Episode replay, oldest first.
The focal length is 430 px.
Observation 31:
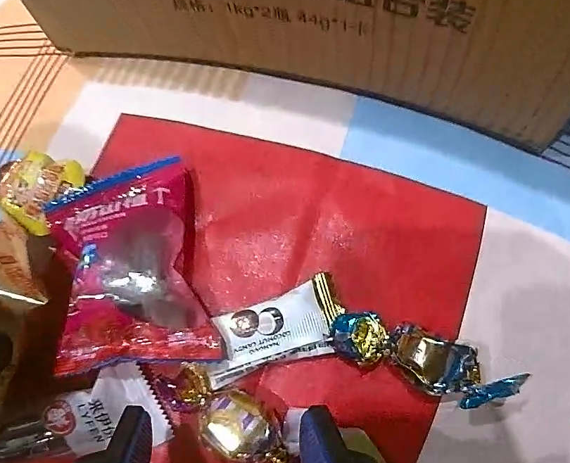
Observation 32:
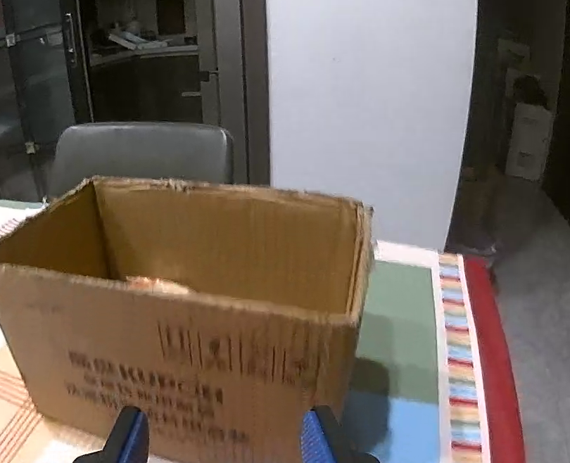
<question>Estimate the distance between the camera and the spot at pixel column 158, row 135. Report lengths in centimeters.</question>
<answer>roughly 69.1cm</answer>
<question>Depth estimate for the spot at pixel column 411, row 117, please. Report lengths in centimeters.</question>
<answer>roughly 122.3cm</answer>
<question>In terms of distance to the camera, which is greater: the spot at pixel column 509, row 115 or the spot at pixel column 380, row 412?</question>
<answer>the spot at pixel column 509, row 115</answer>
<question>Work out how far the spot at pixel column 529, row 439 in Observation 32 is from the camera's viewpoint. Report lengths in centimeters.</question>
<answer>roughly 108.0cm</answer>
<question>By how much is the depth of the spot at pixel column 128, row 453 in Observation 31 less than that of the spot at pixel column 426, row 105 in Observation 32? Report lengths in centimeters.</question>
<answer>110.9cm</answer>
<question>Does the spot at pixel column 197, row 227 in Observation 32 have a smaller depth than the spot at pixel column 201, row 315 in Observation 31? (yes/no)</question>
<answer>no</answer>
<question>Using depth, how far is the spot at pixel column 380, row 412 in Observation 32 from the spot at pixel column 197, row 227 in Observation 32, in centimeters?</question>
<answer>roughly 21.1cm</answer>
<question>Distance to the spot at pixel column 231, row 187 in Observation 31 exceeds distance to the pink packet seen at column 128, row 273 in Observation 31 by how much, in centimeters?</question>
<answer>roughly 3.5cm</answer>
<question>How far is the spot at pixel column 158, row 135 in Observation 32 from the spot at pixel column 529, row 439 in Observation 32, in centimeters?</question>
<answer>roughly 130.6cm</answer>
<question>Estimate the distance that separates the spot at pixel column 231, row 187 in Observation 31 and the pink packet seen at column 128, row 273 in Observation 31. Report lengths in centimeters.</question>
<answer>roughly 5.4cm</answer>
